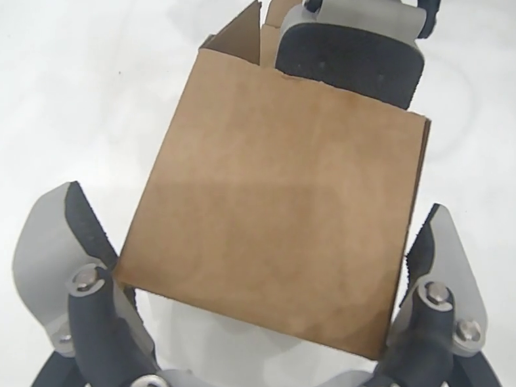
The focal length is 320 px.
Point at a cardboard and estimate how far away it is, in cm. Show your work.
Pixel: (274, 211)
Edges: (169, 128), (413, 203)
Size in the image = sqrt((413 - 169)**2 + (203 - 128)**2) = 255 px
Real size ~ 8.1 cm
Distance = focal length * real size / size in the image = 320 * 8.1 / 255 = 10.2 cm
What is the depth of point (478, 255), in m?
0.178
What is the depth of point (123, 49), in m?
0.193
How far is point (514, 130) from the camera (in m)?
0.198
